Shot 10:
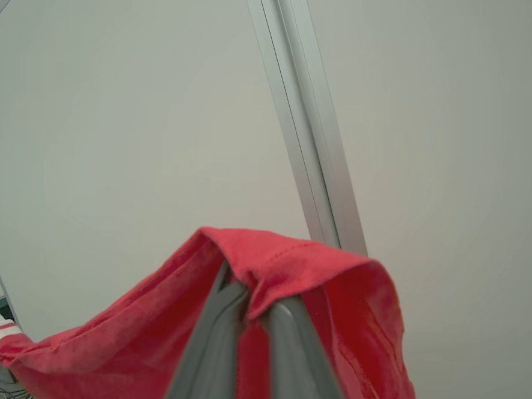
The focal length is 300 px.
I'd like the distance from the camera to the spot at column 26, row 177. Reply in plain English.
From the viewpoint of this photo, the spot at column 26, row 177 is 651 millimetres away.
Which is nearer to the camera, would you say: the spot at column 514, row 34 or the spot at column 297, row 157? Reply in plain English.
The nearer to the camera, of the spot at column 514, row 34 and the spot at column 297, row 157, is the spot at column 514, row 34.
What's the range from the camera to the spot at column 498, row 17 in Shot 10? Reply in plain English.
The camera sees the spot at column 498, row 17 in Shot 10 at a depth of 288 millimetres.
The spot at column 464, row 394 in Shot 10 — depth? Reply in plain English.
The picture puts the spot at column 464, row 394 in Shot 10 at a depth of 364 millimetres.
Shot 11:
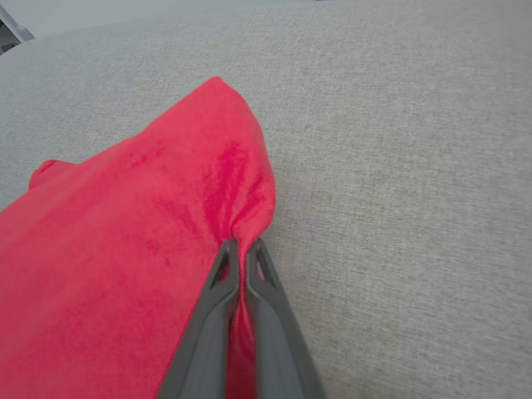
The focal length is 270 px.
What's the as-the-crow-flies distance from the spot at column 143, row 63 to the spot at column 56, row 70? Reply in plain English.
From the spot at column 143, row 63 to the spot at column 56, row 70 it is 156 millimetres.
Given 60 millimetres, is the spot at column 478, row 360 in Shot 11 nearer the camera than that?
Nope
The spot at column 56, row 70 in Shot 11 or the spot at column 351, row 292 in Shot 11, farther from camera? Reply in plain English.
Between the spot at column 56, row 70 in Shot 11 and the spot at column 351, row 292 in Shot 11, the object deeper in the scene is the spot at column 56, row 70 in Shot 11.
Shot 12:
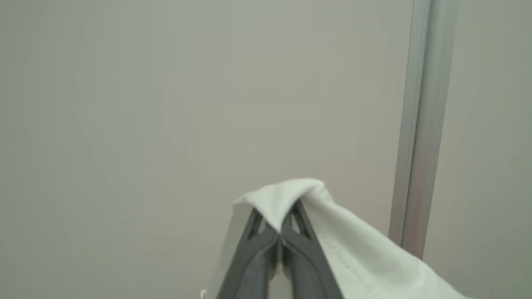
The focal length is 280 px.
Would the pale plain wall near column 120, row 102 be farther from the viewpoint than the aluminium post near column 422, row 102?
Nope
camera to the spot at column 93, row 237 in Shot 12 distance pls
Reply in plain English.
From where the picture was taken, the spot at column 93, row 237 in Shot 12 is about 349 millimetres away.
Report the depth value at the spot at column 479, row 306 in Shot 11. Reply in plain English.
The range from the camera to the spot at column 479, row 306 in Shot 11 is 128 millimetres.
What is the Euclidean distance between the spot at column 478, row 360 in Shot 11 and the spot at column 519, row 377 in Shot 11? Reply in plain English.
From the spot at column 478, row 360 in Shot 11 to the spot at column 519, row 377 in Shot 11 it is 16 millimetres.
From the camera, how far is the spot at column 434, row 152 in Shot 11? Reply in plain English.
From the lens, the spot at column 434, row 152 in Shot 11 is about 166 millimetres away.
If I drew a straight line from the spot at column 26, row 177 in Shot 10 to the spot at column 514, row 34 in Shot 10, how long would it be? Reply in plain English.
As the crow flies, the spot at column 26, row 177 in Shot 10 to the spot at column 514, row 34 in Shot 10 is 889 millimetres.
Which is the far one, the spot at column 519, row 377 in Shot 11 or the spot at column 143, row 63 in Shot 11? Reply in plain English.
In terms of distance to the camera, between the spot at column 519, row 377 in Shot 11 and the spot at column 143, row 63 in Shot 11 the larger belongs to the spot at column 143, row 63 in Shot 11.
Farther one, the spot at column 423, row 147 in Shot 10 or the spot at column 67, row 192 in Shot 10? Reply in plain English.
Comparing the spot at column 423, row 147 in Shot 10 with the spot at column 67, row 192 in Shot 10, the object at greater depth is the spot at column 67, row 192 in Shot 10.
